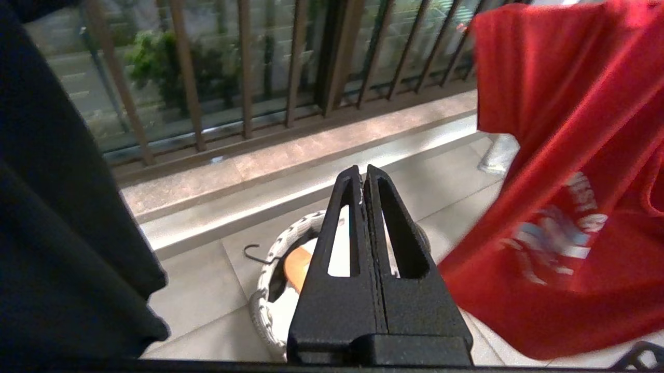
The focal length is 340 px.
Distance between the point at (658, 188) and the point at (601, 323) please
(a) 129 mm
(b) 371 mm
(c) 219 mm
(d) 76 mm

(c)

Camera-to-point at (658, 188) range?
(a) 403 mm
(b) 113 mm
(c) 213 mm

(a)

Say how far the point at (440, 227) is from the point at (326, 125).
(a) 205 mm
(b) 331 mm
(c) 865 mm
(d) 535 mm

(d)

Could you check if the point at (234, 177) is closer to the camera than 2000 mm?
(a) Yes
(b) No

(a)

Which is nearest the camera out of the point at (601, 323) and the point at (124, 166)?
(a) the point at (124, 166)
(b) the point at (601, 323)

(b)

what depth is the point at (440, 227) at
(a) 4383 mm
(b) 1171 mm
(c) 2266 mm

(b)

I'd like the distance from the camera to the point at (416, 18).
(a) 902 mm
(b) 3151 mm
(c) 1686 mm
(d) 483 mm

(a)

